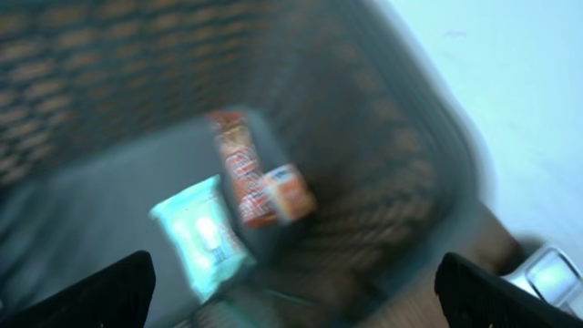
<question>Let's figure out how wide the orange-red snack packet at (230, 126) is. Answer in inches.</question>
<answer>roughly 1.7 inches</answer>
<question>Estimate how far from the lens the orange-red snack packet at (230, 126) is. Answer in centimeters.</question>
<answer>I'd say 43.3 centimeters.</answer>
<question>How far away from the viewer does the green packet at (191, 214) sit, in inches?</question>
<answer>It's about 14.1 inches away.</answer>
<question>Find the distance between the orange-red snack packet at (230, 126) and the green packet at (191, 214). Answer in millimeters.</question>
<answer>Around 142 millimeters.</answer>
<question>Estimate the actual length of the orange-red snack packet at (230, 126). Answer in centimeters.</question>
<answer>Maybe 17.4 centimeters.</answer>
